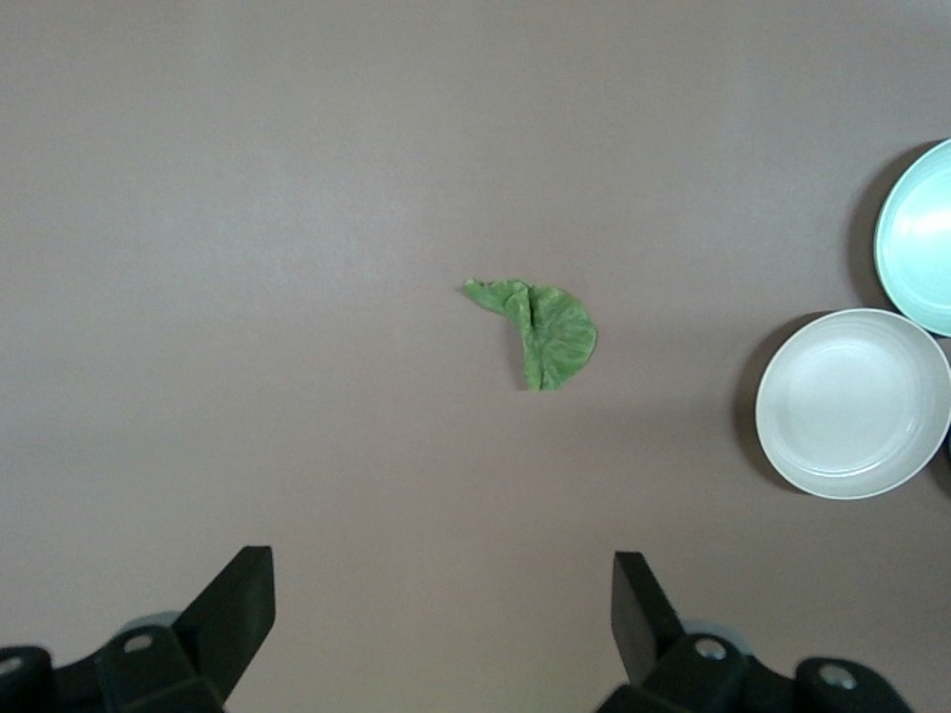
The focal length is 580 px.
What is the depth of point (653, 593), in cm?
12.6
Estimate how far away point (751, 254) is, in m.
0.58
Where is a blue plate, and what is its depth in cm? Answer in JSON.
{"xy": [913, 230], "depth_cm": 56.9}
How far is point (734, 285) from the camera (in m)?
0.59
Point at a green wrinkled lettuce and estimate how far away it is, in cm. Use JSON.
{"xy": [559, 334], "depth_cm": 59.3}
